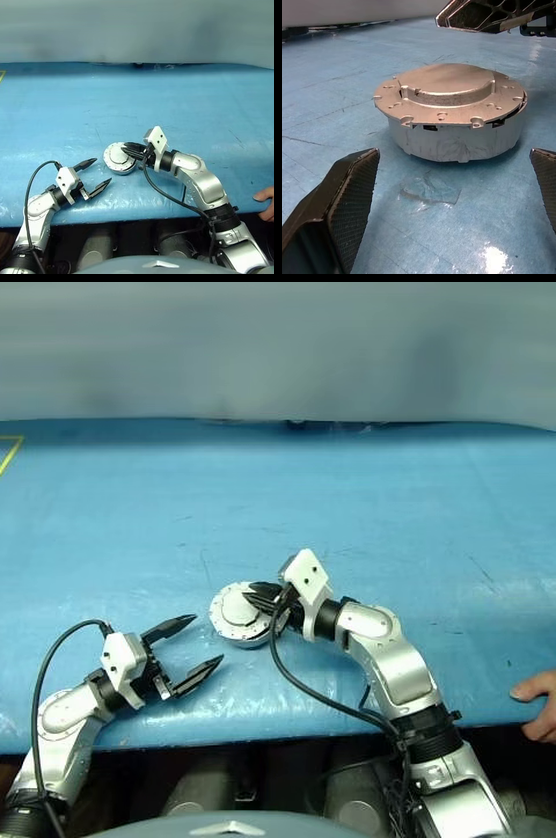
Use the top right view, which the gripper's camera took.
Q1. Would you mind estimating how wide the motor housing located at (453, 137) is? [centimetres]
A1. 8.1

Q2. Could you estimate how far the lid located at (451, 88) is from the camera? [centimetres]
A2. 13.3

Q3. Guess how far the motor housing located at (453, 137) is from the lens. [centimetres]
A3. 11.9

